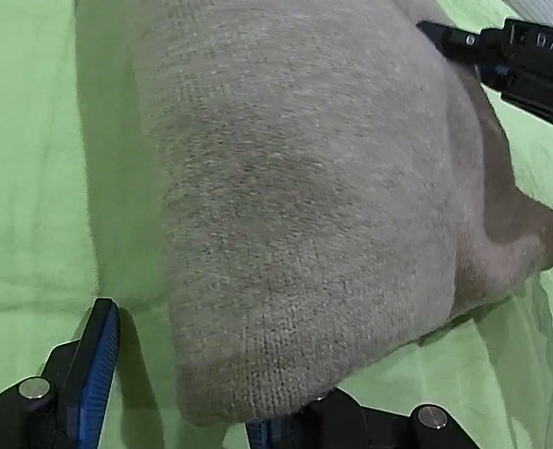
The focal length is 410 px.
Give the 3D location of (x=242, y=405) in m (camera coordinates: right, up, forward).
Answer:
(-0.006, -0.039, 0.083)

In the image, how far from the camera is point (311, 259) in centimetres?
9.4

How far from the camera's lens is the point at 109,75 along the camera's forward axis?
0.132m

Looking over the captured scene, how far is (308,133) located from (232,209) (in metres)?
0.027

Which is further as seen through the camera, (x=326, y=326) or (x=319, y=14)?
(x=319, y=14)

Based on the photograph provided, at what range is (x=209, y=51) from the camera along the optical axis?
10.9 cm

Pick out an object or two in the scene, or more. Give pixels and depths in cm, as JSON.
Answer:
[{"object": "beige knitted garment", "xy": [281, 107], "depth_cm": 10.3}]

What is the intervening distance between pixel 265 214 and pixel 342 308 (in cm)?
2.9

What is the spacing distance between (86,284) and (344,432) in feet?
0.267

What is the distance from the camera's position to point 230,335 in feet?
0.286

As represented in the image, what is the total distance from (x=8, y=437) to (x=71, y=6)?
0.157 meters

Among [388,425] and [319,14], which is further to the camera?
[319,14]

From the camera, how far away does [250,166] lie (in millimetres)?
100

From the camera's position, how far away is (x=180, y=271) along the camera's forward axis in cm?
9.7

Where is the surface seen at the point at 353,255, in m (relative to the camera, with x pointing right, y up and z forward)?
(0.019, -0.008, 0.098)

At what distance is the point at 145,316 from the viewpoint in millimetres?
119

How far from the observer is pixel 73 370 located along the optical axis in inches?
3.30
